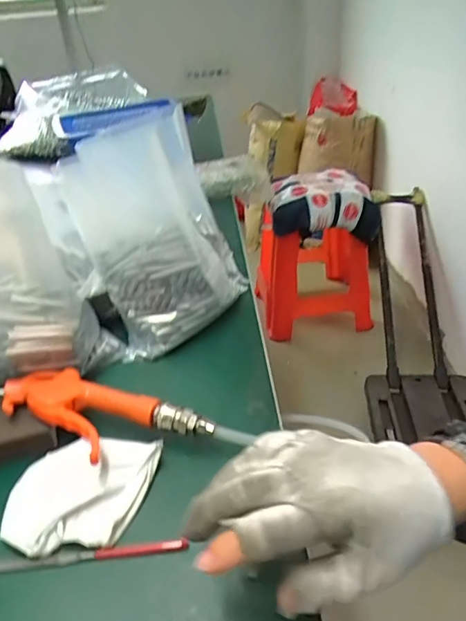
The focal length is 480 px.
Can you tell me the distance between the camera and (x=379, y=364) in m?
1.76

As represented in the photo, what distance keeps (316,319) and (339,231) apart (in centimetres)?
34.8

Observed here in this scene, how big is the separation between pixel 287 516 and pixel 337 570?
1.51 inches

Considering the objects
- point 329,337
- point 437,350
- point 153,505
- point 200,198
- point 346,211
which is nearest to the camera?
point 153,505

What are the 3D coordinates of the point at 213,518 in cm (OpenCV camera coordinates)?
(-1.1, 11.2, 25.8)

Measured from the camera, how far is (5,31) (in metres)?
1.66

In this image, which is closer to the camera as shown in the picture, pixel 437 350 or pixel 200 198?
pixel 200 198

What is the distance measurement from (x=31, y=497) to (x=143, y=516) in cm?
8.7

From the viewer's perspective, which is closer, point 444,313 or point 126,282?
point 126,282

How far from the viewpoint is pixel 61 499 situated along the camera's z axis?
36.1 cm

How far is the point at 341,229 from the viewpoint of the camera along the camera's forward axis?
5.515 feet

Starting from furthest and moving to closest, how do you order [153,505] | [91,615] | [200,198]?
1. [200,198]
2. [153,505]
3. [91,615]

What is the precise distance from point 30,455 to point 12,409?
42mm

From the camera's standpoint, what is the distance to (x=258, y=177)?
36.76 inches

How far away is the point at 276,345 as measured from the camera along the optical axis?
174.7 centimetres

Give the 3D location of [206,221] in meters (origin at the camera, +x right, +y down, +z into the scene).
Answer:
(-0.035, -0.116, 0.628)

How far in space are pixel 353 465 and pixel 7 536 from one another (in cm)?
25.4

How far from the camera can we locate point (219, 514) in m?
0.26

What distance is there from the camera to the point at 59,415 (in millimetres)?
403

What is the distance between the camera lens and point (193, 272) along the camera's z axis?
51.7cm

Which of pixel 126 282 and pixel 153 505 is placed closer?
pixel 153 505

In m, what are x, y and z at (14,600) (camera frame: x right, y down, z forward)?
(-0.144, 0.190, 0.316)

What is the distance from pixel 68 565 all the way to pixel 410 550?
0.23 m
